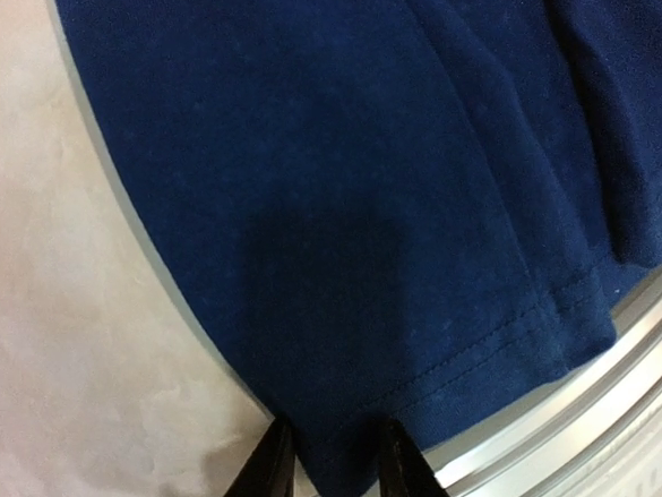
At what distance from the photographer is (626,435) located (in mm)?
117

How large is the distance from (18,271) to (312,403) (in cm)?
8.8

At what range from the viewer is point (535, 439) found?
0.110 m

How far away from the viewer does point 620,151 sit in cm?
8.9

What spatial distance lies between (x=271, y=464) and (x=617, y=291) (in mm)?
113

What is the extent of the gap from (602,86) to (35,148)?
15.9cm

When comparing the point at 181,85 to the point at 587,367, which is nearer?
the point at 181,85

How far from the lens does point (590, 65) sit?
0.279ft

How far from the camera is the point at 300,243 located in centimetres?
8.4

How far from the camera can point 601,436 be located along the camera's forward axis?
11.5cm

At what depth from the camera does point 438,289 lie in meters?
0.089

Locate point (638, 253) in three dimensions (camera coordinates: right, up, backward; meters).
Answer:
(0.096, -0.002, -0.094)

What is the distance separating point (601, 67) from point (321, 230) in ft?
0.307

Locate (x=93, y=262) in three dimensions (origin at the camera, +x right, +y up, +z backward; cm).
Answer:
(-6.0, -0.4, -8.5)

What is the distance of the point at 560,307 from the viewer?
0.299 ft

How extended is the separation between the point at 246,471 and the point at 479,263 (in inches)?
2.77

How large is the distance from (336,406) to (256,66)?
8.3cm

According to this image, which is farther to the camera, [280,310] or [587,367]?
[587,367]

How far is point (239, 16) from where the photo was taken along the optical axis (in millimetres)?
75

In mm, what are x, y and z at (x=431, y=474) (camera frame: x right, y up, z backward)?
(20, -46, -67)
